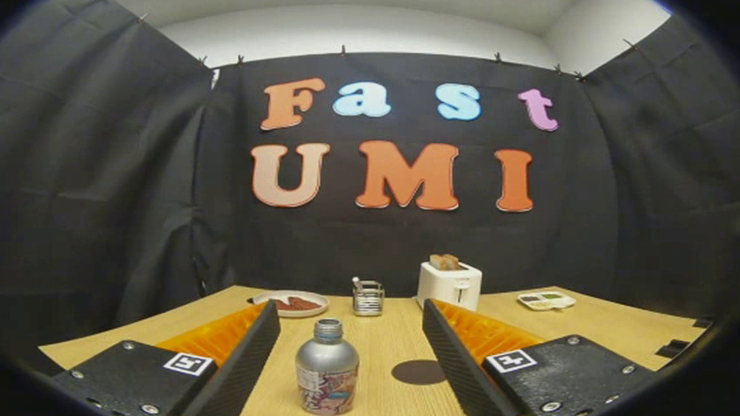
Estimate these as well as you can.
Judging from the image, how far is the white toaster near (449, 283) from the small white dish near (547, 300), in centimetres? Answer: Around 44.2 centimetres.
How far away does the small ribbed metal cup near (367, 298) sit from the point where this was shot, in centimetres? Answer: I'd estimate 77.4 centimetres.
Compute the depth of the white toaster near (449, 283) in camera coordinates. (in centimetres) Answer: The camera is 65.5 centimetres from the white toaster near (449, 283).
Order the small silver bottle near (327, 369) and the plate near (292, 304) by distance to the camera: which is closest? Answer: The small silver bottle, I think.
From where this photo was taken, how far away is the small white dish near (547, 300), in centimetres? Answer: Around 77.7 centimetres.
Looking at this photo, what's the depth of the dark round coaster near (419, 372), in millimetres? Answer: 436 millimetres from the camera.
